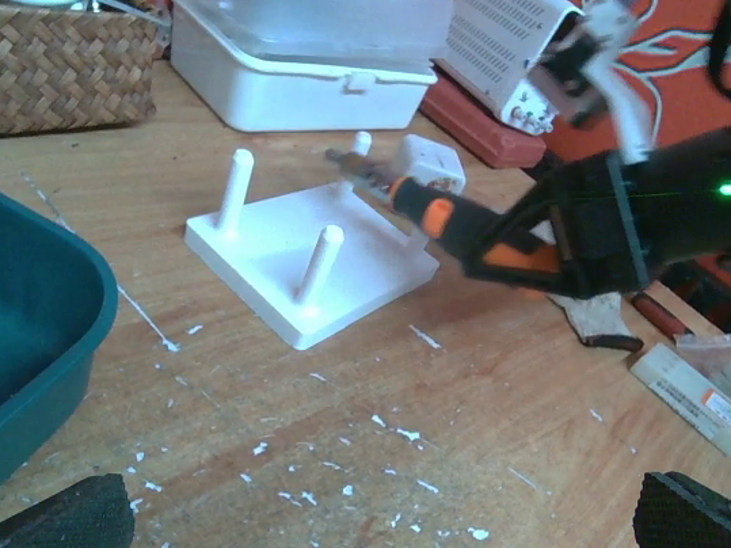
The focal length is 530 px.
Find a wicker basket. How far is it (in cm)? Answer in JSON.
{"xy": [21, 69], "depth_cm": 33.3}
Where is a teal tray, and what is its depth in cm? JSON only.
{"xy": [26, 293], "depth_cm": 24.8}
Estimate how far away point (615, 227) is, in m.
0.235
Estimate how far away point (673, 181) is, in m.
0.234
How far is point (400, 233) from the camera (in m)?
0.441
